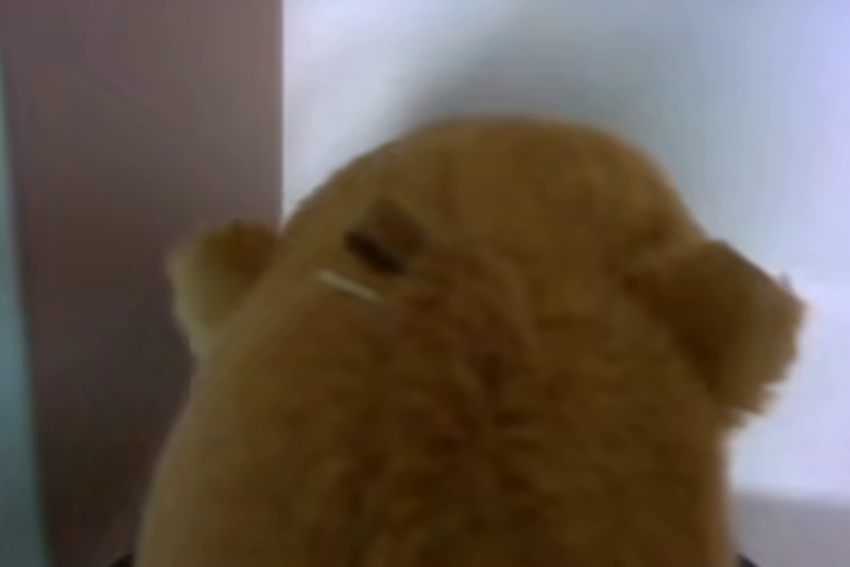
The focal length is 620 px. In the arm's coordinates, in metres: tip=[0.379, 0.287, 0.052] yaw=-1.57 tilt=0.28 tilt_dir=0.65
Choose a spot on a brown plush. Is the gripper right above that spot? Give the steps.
Brown plush: at (491, 351)
Spot straight below the gripper: (470, 376)
Gap right in the image ≈ 0.011 m
Gap up in the image ≈ 0.035 m
Image right, in the arm's axes = (cos(yaw), sin(yaw)) = (cos(-1.57), sin(-1.57)) = (0.001, -1.000)
Image up, in the arm's axes = (-sin(yaw), cos(yaw)) = (1.000, 0.001)
Move = gap right × image right + gap up × image up = 0.011 × (0.001, -1.000) + 0.035 × (1.000, 0.001) = (0.035, -0.011) m
New position = tip + move = (0.379, 0.287) + (0.035, -0.011) = (0.414, 0.276) m
Length of the move = √(0.035² + (-0.011)²) = 0.037 m
Lined up (within 0.02 m)? 0.037 ≥ 0.02, so no
